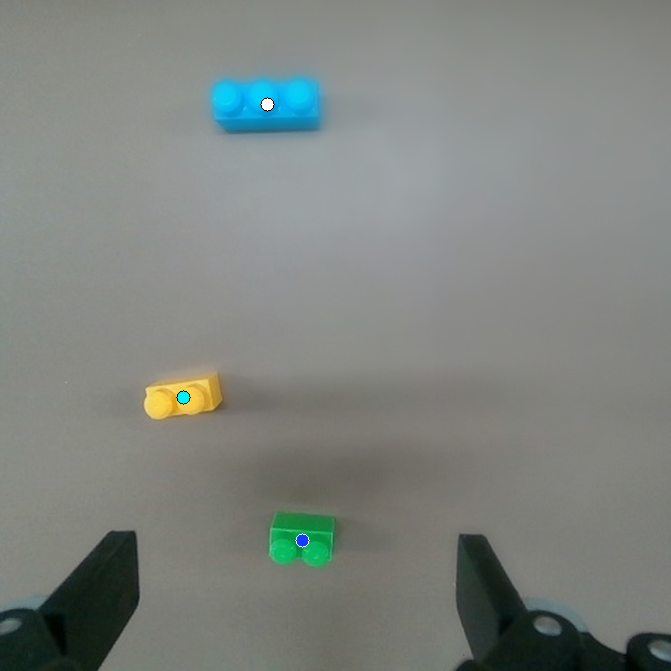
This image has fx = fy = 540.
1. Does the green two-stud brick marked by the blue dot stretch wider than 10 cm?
No
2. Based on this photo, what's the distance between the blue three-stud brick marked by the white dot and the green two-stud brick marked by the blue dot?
40.9 cm
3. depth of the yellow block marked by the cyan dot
50.8 cm
